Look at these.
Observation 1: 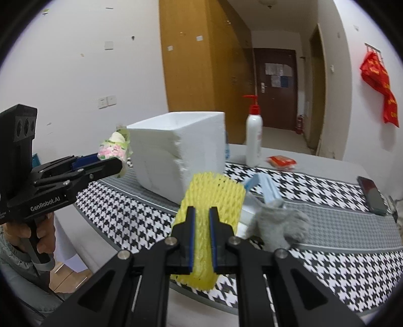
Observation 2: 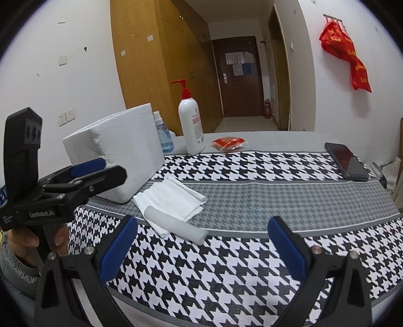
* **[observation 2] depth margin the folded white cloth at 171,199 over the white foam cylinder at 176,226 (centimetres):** 6
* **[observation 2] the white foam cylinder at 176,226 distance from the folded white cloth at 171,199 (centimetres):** 6
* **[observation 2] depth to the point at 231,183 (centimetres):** 28
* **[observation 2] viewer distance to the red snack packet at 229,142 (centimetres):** 38
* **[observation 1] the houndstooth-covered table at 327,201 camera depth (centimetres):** 26
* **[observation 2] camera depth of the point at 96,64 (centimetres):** 103
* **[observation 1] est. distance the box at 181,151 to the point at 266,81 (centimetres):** 378
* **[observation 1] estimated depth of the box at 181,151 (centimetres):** 25
